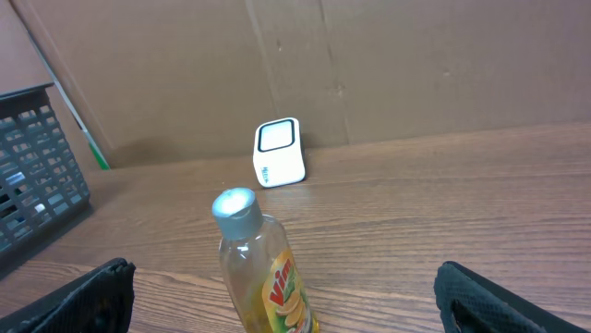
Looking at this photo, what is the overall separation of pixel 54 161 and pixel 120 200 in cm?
15.5

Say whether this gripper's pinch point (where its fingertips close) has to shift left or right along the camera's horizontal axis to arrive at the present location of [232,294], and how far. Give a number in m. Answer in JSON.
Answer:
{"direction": "left", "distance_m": 0.040}

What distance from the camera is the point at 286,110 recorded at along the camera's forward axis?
0.658m

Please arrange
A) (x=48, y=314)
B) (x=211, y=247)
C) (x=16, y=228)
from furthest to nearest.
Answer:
(x=16, y=228) > (x=211, y=247) > (x=48, y=314)

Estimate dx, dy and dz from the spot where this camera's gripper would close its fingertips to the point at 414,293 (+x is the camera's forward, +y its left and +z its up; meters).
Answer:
(0.191, -0.117, -0.089)

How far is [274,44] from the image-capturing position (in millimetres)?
596

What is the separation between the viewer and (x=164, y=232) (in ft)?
1.674

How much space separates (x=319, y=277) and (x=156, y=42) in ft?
2.114

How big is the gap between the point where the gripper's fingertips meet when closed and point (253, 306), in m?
0.120

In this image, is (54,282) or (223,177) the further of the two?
(223,177)

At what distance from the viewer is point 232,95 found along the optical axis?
689 millimetres

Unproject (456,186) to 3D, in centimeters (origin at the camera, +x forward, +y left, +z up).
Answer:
(41.7, -22.9, -3.0)

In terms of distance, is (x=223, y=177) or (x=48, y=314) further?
(x=223, y=177)

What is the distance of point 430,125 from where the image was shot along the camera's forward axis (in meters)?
0.567

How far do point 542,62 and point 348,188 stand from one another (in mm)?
360

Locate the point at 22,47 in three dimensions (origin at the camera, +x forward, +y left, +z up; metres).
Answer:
(0.828, 0.754, 0.327)

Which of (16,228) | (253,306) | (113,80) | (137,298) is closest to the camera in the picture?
(253,306)

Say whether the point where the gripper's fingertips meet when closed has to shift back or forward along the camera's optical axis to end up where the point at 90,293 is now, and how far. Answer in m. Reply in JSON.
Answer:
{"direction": "back", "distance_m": 0.020}

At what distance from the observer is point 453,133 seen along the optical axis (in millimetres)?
560

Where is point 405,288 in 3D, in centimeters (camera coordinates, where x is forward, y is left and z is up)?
(29.4, -11.1, -12.1)

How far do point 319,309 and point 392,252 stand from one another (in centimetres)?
10.6

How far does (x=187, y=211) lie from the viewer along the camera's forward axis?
21.97 inches

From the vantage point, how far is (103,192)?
768mm

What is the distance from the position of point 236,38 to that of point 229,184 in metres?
0.301

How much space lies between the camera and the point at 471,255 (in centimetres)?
30.7

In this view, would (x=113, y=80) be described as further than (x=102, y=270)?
Yes

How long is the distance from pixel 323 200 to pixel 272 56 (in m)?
0.320
